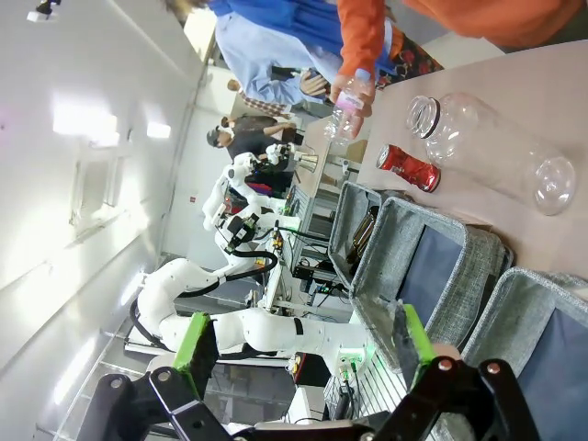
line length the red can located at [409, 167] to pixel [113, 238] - 368 centimetres
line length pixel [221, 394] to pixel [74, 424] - 168 centimetres
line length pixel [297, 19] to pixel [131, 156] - 329 centimetres
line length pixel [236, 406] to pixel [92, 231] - 241 centimetres
